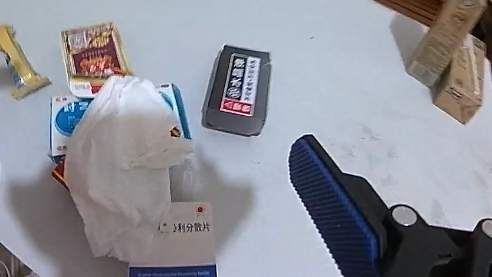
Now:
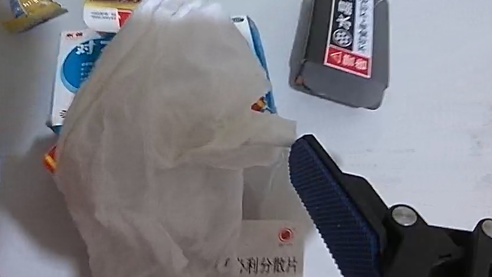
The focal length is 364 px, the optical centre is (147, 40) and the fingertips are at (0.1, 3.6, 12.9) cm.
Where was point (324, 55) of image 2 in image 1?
[220, 104]
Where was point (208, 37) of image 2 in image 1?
[143, 98]
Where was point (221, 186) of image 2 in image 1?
[157, 179]
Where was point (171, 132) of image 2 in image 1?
[127, 149]
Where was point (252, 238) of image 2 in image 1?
[179, 211]
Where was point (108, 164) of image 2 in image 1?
[95, 165]
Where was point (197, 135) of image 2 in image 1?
[141, 149]
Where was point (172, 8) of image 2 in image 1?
[123, 83]
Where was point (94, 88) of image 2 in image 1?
[84, 126]
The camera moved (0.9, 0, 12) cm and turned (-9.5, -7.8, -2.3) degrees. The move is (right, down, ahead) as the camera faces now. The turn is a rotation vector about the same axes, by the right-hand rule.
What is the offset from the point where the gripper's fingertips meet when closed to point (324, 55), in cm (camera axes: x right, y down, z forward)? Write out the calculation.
In image 1: (220, 104)
Lens distortion: too large to triangulate
Depth by eye ≈ 17.7 cm
Right of the camera ≈ 9.4 cm
Down from the camera ≈ 0.8 cm
From the fingertips = (right, down, depth) − fingertips = (9.4, 0.8, 17.7) − (0.1, 3.6, 12.9) = (9.3, -2.8, 4.8) cm
Between the fingers? no
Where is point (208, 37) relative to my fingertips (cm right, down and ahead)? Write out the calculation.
In image 1: (143, 98)
Lens distortion: small
Without the rotation = (143, 98) rotated by (9.5, 7.8, 2.3) degrees = (192, 38)
Shift in x = 192 − 208 = -16 px
Pixels from centre = 192 − 147 = 45 px
Depth = (focal length × move right − pixels from centre × move ahead) ÷ shift = (364 × 0.9 − 45 × 12) ÷ (-16) = (327.6 − 540) ÷ (-16) = -212.4 ÷ (-16) = 13.3 cm
Right of the camera = (x − centre x) × depth ÷ focal length = (208 − 147) × 13.3 ÷ 364 = 2.2 cm
Down from the camera = (y − centre y) × depth ÷ focal length = (37 − 40) × 13.3 ÷ 364 = -0.1 cm
From the fingertips = (right, down, depth) − fingertips = (2.2, -0.1, 13.3) − (0.1, 3.6, 12.9) = (2.1, -3.7, 0.4) cm
Between the fingers? no
